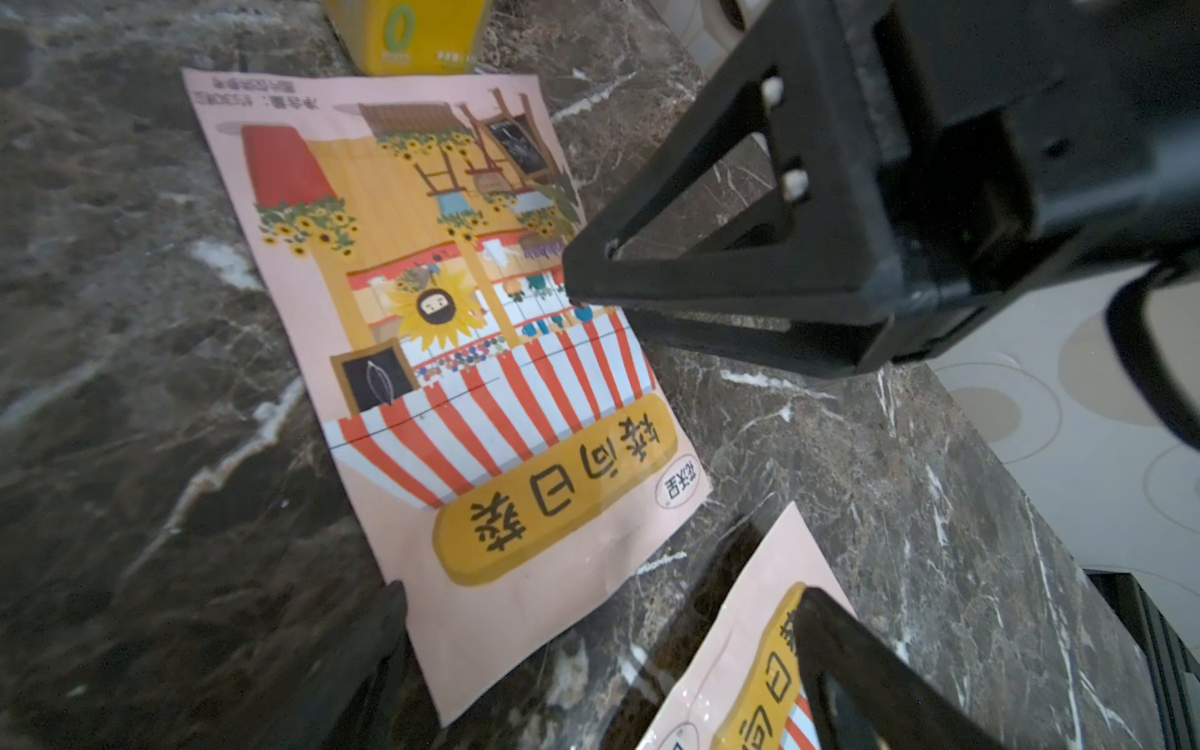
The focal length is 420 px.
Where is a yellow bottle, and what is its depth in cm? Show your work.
Location: (402, 37)
Edge pixels: (340, 37), (477, 37)
Span in pixels = 477 − 340 = 137 px
Real span ≈ 4.5 cm
Depth = focal length × real span ÷ span in pixels = 420 × 4.5 ÷ 137 = 13.8 cm
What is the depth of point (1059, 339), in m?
0.313
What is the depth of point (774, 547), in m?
0.154
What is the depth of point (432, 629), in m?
0.103
